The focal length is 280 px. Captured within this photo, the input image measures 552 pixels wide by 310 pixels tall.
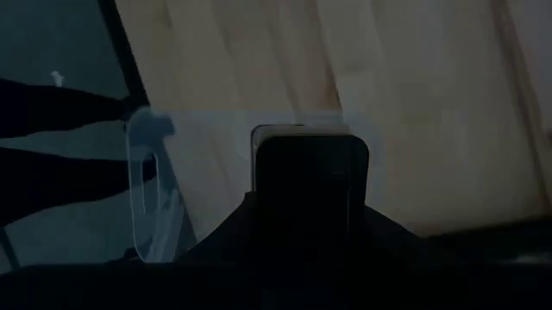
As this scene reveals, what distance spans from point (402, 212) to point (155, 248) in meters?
0.239

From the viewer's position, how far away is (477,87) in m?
0.230

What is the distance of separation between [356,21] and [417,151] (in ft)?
0.418

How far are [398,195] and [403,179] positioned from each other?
15mm

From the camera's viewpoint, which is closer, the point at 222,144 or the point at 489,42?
the point at 489,42

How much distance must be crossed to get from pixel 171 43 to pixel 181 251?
8.67 inches

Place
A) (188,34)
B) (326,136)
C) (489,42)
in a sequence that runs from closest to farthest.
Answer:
(326,136) < (489,42) < (188,34)

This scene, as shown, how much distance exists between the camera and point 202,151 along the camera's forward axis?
11.87 inches

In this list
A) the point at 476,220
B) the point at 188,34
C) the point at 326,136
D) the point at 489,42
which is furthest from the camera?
the point at 188,34

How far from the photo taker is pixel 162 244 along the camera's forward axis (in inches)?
10.86

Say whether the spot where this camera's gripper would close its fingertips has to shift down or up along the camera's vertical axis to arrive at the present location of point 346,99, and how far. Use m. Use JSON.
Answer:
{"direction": "up", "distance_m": 0.072}

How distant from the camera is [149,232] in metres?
0.264

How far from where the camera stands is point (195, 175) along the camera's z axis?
308 mm

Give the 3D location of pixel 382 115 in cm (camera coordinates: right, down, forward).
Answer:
(9.4, -3.7, 25.2)

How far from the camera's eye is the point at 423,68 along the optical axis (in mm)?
237

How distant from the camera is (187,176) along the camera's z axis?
31.1 cm

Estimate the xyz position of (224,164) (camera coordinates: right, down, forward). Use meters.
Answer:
(-0.057, 0.007, 0.298)

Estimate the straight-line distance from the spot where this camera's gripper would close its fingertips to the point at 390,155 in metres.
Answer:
0.174

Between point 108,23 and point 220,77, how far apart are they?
147 millimetres

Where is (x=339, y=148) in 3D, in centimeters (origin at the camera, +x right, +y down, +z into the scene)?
(1.7, -0.2, 7.9)

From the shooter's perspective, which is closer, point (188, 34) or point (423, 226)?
point (423, 226)

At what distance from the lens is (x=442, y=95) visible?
0.237 m

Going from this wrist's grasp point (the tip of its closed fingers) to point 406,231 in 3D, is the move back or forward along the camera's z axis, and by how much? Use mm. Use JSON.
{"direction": "back", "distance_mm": 36}

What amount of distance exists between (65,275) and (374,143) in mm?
252

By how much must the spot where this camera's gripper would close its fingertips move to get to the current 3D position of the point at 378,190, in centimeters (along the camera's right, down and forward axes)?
(8.3, 1.3, 15.4)

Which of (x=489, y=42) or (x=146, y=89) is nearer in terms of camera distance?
(x=489, y=42)

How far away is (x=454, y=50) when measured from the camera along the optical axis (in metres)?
0.230
